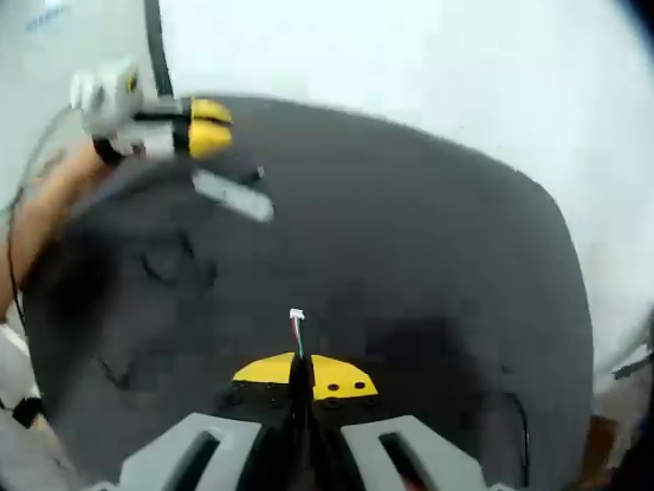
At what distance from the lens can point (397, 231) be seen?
0.816 ft

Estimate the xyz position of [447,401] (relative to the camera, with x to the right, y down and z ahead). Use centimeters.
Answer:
(8.5, 10.7, 13.3)

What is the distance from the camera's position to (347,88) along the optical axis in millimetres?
476

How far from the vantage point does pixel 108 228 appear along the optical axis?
229mm

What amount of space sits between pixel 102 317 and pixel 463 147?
0.615 meters

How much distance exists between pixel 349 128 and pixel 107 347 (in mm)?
487

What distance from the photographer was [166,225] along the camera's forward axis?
23.8 cm

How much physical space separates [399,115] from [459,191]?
9.95 inches

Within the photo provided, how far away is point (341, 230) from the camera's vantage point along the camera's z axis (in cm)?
24.6

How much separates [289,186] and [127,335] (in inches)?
9.34

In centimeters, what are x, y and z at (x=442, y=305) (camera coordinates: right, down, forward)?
(9.7, 5.0, 18.9)

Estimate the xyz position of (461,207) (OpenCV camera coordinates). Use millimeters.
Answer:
(173, -47, 286)

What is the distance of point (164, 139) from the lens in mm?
214

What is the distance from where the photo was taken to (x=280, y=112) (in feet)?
1.627

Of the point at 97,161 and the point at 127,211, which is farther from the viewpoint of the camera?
the point at 127,211

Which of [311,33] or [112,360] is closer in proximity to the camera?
[112,360]

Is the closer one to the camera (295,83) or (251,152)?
(251,152)

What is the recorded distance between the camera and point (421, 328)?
0.573 ft

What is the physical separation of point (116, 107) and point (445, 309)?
362 mm

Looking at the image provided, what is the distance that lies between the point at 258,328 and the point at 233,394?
10.2cm

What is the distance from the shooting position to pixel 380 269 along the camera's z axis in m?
0.214

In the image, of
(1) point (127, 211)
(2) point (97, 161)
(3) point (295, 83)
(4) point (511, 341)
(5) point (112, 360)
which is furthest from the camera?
(3) point (295, 83)

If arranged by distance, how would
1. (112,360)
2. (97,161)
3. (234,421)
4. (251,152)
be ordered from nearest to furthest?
(234,421) < (112,360) < (97,161) < (251,152)
